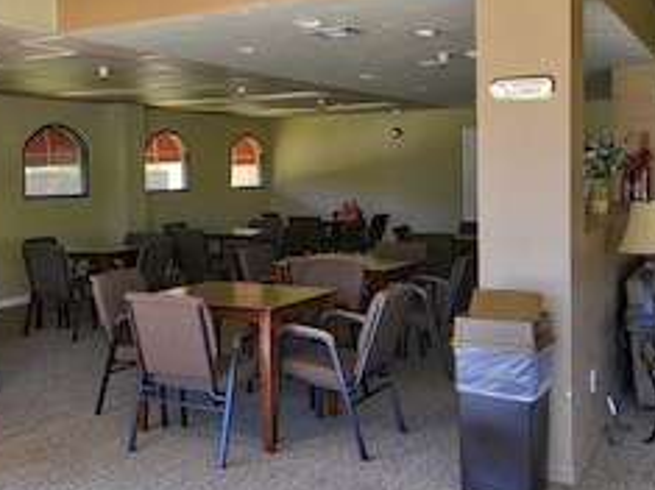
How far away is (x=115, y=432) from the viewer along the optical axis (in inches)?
181

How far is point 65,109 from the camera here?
32.8 ft

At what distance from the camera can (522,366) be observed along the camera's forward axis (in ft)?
12.1

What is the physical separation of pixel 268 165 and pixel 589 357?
1109cm

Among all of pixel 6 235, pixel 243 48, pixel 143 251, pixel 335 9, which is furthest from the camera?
pixel 6 235

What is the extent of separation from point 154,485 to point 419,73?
552 centimetres

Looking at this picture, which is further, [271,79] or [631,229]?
[271,79]

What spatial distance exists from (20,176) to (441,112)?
7.06 meters

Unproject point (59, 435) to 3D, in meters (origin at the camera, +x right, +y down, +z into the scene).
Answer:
(-1.50, 1.06, 4.51)

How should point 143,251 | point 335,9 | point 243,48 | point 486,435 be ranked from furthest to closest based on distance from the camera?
point 143,251, point 243,48, point 335,9, point 486,435

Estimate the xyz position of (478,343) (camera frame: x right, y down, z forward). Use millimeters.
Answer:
(607, 414, 3741)

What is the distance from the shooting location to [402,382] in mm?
5934

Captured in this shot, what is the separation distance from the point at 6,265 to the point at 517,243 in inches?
270

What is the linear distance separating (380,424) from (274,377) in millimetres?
841

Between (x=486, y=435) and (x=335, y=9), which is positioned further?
(x=335, y=9)

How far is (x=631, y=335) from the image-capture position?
519 centimetres

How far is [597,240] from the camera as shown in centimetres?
477

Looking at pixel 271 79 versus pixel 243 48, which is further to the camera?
pixel 271 79

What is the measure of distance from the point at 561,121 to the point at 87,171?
7.79m

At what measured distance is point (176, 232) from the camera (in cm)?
957

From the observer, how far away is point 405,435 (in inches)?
186

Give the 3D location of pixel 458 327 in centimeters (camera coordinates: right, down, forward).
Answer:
(53, 35, 378)

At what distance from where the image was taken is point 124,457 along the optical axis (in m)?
4.20
